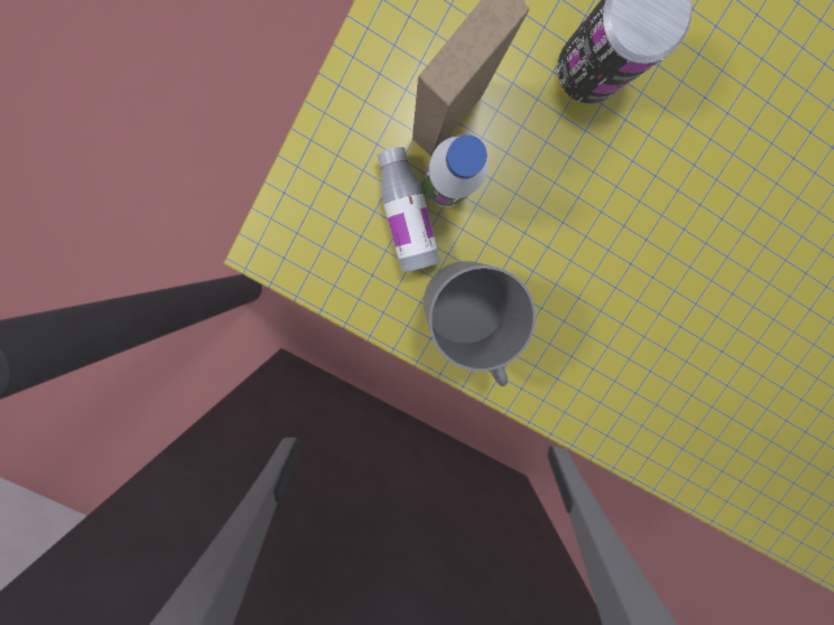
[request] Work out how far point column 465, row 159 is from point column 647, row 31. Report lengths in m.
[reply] 0.19
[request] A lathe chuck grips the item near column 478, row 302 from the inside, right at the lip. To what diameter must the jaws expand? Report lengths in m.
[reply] 0.09
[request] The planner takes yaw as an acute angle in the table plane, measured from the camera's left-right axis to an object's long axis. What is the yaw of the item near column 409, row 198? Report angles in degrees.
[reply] 75
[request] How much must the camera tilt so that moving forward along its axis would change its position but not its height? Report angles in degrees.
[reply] 80
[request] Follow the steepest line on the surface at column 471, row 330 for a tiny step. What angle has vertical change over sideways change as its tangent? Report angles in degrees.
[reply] 0
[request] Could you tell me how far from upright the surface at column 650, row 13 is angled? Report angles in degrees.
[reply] 90
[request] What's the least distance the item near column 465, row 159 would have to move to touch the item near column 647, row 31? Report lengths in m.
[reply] 0.13
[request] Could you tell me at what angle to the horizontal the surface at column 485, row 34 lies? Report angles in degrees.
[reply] 0
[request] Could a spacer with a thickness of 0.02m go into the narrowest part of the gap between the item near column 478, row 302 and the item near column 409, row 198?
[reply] no
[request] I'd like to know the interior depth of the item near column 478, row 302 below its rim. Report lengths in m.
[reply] 0.10
